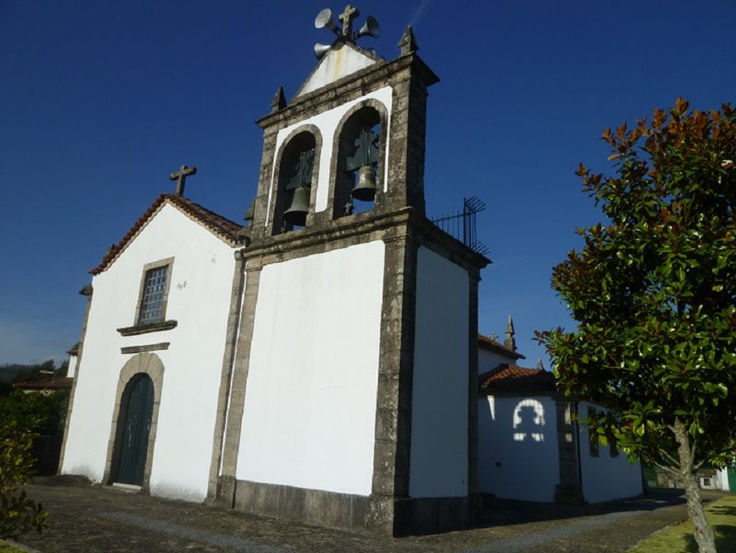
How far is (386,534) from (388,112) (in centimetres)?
751

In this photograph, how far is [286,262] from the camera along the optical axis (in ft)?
36.6

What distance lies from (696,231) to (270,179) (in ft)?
30.9

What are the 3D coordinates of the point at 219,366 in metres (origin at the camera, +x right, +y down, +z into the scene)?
(-3.20, 1.94, 11.60)

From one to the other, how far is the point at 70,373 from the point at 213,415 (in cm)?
2108

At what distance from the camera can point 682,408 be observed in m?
4.82

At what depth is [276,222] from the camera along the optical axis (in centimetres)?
1204

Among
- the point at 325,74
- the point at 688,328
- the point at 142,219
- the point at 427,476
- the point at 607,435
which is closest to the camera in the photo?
the point at 688,328

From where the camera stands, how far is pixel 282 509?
31.1 feet

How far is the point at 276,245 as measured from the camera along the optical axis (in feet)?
37.1

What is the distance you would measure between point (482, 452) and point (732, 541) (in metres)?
8.30

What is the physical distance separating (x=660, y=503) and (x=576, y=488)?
4.17 meters

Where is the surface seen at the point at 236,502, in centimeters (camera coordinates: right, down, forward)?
(-250, 432, 1029)

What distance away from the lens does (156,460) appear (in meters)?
12.1

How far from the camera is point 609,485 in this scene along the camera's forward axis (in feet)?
56.4

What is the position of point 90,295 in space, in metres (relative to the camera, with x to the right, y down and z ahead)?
(-8.36, 0.58, 16.25)

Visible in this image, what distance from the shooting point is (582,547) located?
8008mm

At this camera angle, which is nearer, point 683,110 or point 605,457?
point 683,110

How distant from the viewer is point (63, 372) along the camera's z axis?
150 feet

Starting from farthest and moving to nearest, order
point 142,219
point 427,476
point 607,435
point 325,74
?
point 142,219 > point 325,74 > point 427,476 > point 607,435

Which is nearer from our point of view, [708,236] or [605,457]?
[708,236]

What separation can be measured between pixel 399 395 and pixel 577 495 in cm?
884

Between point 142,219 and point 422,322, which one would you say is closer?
point 422,322
